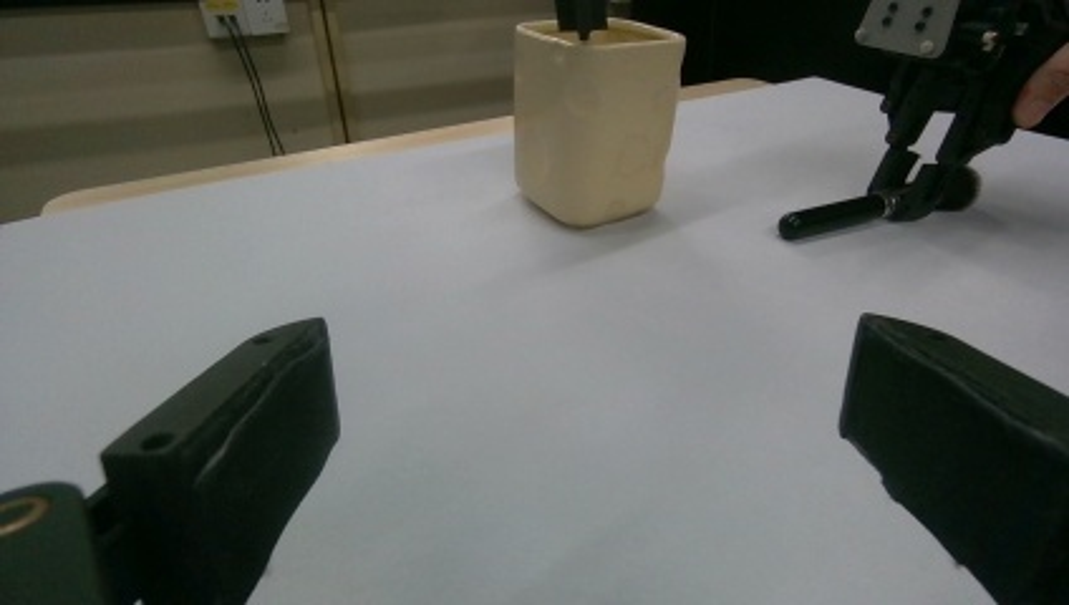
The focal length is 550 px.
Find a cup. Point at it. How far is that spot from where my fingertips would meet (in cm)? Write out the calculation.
Where the fingertips would meet: pixel (582, 338), depth ≈ 11.4 cm
Cup: pixel (601, 119), depth ≈ 30.0 cm
Forward = object depth - fingertip depth = 30.0 - 11.4 = 18.6 cm
Right of the fingertips ≈ 2.7 cm
Down from the fingertips ≈ -10.8 cm
Distance = √(forward² + right² + down²) = √(18.6² + 2.7² + (-10.8)²) = 21.7 cm
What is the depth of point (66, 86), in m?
1.083
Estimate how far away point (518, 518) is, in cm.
18.3
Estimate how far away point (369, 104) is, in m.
1.468
